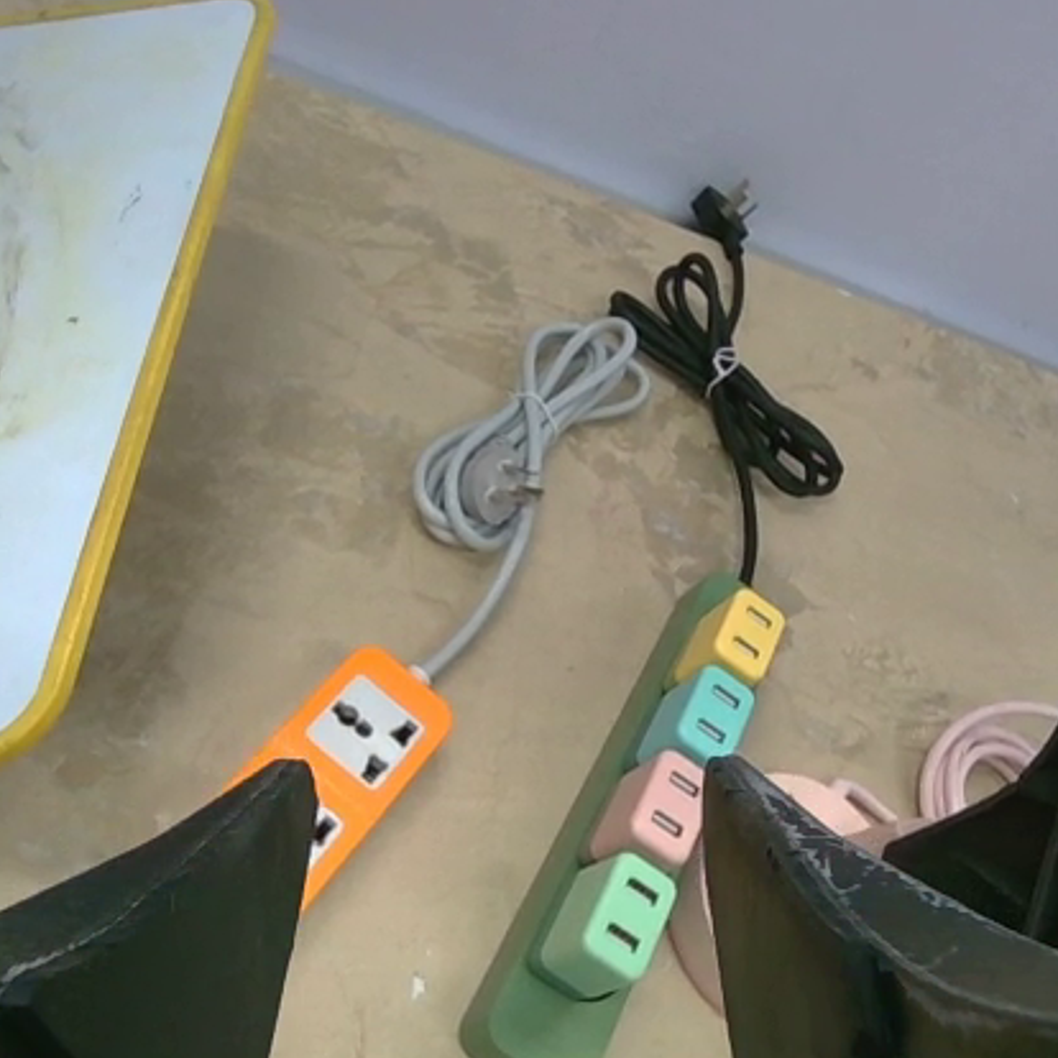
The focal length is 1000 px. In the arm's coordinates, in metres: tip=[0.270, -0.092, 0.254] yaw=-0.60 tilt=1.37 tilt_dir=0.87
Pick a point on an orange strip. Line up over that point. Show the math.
Orange strip: at (359, 742)
Spot straight below the gripper: (237, 1001)
Gap right in the picture ≈ 0.026 m
Gap up in the picture ≈ 0.088 m
Picture right, in the arm's axes = (cos(yaw), sin(yaw)) = (cos(-0.60), sin(-0.60)) = (0.825, -0.565)
Picture up, in the arm's axes = (-sin(yaw), cos(yaw)) = (0.565, 0.825)
Move = gap right × picture right + gap up × picture up = 0.026 × (0.825, -0.565) + 0.088 × (0.565, 0.825) = (0.071, 0.058) m
New position = tip + move = (0.270, -0.092) + (0.071, 0.058) = (0.341, -0.034) m
Distance to move = √(0.071² + 0.058²) = 0.092 m
Lined up before moving (within 0.02 m)? 0.092 ≥ 0.02, so no
